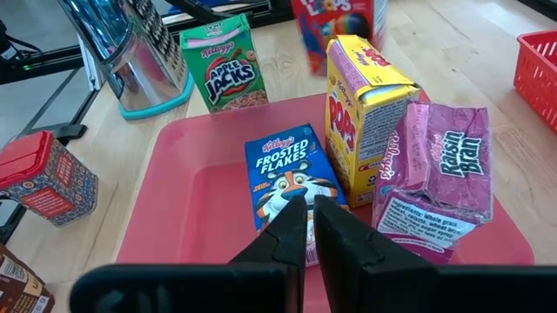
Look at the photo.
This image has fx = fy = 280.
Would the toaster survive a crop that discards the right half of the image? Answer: yes
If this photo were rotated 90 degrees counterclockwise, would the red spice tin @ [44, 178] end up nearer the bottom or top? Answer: bottom
